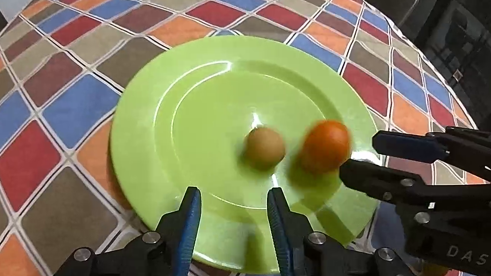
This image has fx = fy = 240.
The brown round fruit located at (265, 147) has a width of 2.9 centimetres.
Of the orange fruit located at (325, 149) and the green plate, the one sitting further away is the green plate.
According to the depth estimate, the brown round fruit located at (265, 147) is 15.9 centimetres from the camera.
